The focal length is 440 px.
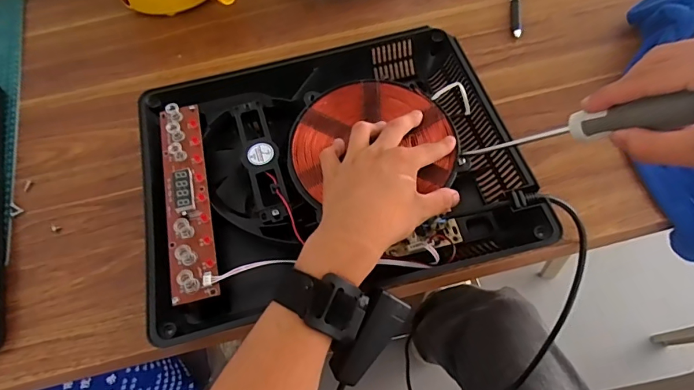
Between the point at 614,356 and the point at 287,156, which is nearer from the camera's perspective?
the point at 287,156

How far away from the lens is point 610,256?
107.9cm

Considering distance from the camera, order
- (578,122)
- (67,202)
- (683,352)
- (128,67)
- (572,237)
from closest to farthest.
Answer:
(578,122), (572,237), (67,202), (128,67), (683,352)

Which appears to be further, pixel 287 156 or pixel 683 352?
pixel 683 352

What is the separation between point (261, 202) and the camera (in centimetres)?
40.2

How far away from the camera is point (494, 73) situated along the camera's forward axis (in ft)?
1.724

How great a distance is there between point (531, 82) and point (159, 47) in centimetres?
46.8

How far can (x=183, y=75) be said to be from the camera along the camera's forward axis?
548 mm

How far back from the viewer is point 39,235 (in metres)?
0.444

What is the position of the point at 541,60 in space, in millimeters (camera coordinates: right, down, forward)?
(229, -158, 530)

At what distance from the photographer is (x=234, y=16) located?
601 millimetres

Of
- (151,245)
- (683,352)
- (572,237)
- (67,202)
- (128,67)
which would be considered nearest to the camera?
(151,245)

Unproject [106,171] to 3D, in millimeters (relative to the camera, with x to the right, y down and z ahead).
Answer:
(-268, -26, 484)

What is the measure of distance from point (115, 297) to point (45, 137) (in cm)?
23.3

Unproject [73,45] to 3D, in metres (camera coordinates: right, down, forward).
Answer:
(-0.374, -0.204, 0.597)

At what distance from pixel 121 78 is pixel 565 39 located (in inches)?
21.90

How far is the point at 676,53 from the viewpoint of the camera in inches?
10.54

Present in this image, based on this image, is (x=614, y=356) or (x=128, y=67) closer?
(x=128, y=67)

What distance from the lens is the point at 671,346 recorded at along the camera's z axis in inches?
42.66

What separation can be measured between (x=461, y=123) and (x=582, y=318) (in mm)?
910

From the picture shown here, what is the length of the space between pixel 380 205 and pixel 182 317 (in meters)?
0.195

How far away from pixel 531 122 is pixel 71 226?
501mm

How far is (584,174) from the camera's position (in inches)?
17.55
